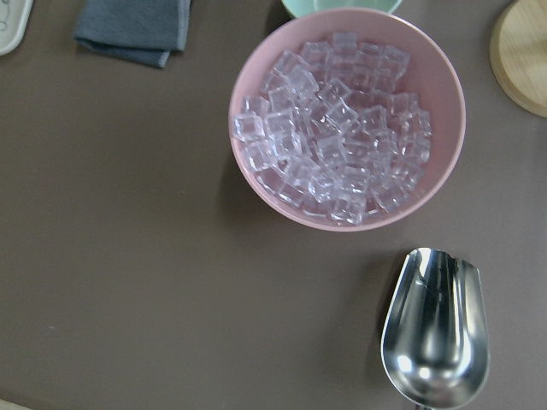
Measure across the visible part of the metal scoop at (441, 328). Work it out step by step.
Actual size ≈ 9.6 cm
Edge pixels: (384, 328), (485, 328)
Apparent size = 485 - 384 = 101 px
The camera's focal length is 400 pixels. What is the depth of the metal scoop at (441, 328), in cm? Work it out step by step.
Distance = focal length · actual size / apparent size = 400 · 9.6 / 101 = 38.0 cm
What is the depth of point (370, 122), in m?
0.39
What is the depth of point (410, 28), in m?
0.35
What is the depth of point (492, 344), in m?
0.40
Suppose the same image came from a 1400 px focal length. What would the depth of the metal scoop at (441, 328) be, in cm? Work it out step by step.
Distance = focal length · actual size / apparent size = 1400 · 9.6 / 101 = 133.1 cm
